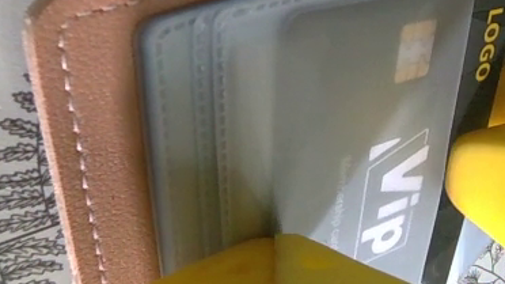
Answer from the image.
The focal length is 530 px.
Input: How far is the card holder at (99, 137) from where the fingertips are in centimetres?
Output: approx. 4.2 cm
